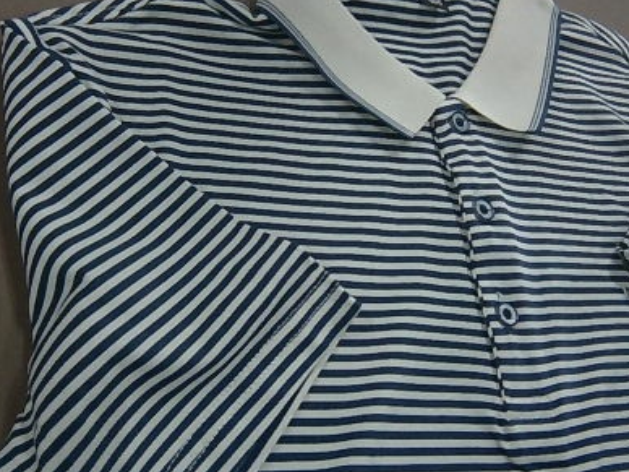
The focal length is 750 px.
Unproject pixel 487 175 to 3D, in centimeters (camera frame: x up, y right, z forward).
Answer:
(2.9, 8.3, 36.4)

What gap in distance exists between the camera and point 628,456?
0.335 metres

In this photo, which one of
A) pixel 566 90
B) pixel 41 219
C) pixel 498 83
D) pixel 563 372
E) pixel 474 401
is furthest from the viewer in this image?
pixel 566 90

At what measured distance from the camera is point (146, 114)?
31.8cm

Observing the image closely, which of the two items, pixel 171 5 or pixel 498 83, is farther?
pixel 498 83

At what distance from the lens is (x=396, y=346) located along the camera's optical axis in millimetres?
314

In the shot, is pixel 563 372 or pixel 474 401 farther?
pixel 563 372

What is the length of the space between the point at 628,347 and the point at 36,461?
0.876ft

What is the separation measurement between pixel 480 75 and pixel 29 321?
0.835ft

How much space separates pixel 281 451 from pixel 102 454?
6.6 cm

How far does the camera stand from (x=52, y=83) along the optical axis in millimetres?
295

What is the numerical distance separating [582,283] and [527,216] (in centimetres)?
4.1

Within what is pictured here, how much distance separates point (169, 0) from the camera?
0.334 metres

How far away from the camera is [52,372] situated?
24.7 cm

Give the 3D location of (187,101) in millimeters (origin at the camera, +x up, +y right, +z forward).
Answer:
(59, -56, 327)

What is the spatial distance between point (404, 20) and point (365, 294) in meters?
0.159

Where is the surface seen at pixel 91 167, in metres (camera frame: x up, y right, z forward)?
(0.027, -0.087, 0.292)

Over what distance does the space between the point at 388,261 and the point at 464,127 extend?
89mm

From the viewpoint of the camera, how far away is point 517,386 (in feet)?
1.070

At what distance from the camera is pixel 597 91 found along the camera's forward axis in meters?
0.435

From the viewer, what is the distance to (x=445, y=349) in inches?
12.71

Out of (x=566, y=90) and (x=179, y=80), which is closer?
(x=179, y=80)

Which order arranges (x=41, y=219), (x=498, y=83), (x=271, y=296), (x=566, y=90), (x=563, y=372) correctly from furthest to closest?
1. (x=566, y=90)
2. (x=498, y=83)
3. (x=563, y=372)
4. (x=271, y=296)
5. (x=41, y=219)
